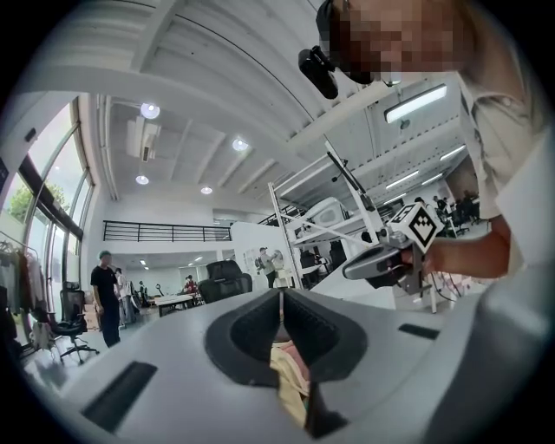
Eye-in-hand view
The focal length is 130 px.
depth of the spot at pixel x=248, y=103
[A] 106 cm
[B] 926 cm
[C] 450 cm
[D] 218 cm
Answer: [A]
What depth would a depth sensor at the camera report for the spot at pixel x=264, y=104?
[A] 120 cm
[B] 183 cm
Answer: [A]
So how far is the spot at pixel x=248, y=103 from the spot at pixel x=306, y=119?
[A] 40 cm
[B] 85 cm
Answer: [B]
